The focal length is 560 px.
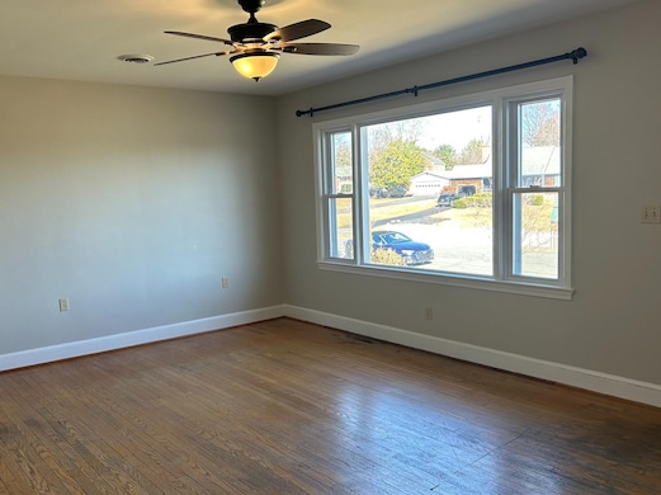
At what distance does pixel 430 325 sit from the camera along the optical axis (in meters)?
4.98

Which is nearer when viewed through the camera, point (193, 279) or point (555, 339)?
point (555, 339)

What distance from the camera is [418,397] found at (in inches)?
154

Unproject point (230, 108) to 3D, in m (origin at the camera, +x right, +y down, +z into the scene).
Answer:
(-1.08, -1.50, 6.05)

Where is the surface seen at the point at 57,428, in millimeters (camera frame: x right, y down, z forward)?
(-1741, 1154, 3504)

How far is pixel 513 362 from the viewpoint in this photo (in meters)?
4.37

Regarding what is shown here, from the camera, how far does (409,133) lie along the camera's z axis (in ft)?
16.7

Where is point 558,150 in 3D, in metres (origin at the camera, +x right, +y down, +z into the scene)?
(1.59, -0.68, 4.02)

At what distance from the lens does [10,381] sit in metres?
4.46

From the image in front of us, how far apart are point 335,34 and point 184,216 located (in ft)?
8.74

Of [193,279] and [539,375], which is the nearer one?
[539,375]

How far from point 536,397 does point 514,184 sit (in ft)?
5.11

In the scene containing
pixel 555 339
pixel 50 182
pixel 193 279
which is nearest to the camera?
pixel 555 339

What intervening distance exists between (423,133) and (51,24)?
9.82 feet

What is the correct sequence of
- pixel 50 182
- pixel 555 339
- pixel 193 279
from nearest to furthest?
pixel 555 339, pixel 50 182, pixel 193 279

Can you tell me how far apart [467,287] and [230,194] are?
2.79 metres

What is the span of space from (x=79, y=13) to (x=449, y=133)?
292 centimetres

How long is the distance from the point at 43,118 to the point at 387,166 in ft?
10.2

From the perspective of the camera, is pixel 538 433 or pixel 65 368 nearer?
pixel 538 433

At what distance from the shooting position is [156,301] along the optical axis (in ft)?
18.4

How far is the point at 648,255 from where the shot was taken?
11.8 feet

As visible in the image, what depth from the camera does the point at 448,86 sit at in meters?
4.61

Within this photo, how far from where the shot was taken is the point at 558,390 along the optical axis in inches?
156
